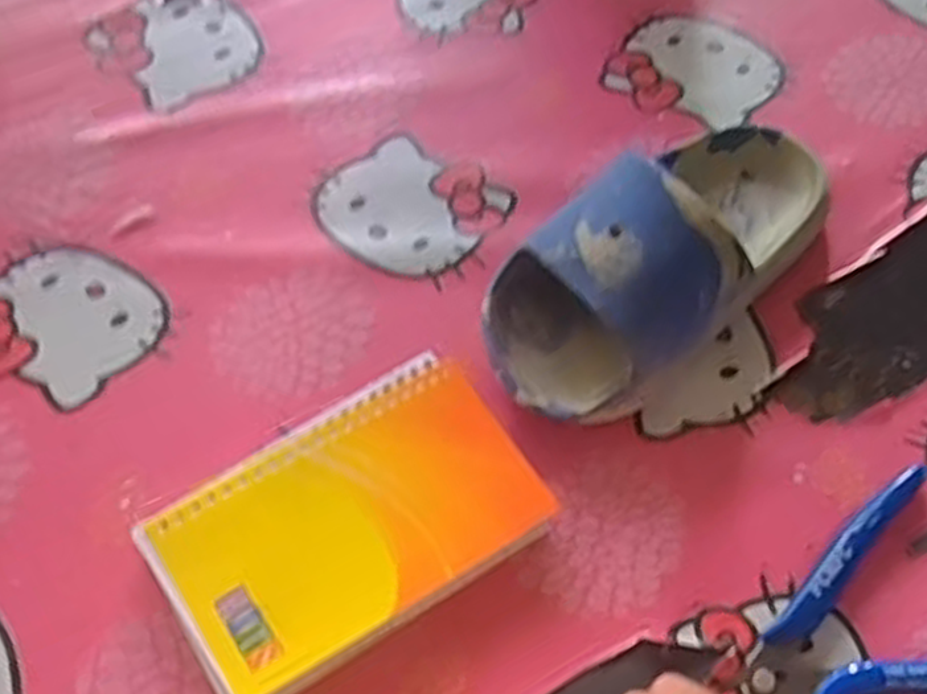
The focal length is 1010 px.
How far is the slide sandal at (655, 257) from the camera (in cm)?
41.4
